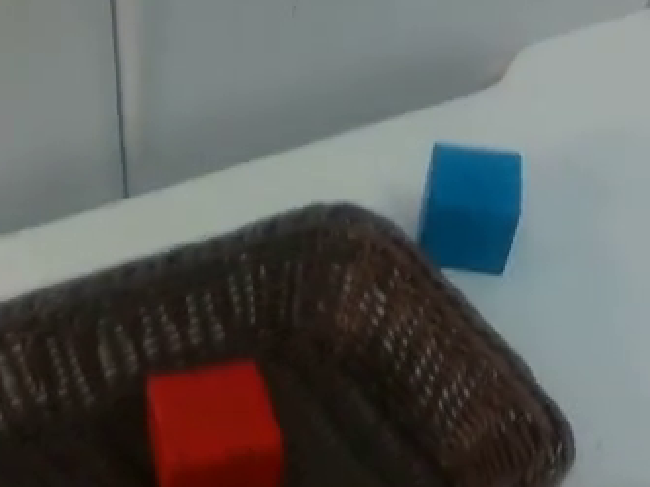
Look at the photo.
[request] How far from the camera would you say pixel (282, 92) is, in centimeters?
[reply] 74.7cm.
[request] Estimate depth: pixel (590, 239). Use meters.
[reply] 0.701m.
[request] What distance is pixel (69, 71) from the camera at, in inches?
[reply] 25.7in.
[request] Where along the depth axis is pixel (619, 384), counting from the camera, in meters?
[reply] 0.621m.
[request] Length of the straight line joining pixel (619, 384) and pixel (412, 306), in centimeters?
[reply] 12.6cm.
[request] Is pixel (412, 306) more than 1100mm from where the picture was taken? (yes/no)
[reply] No.
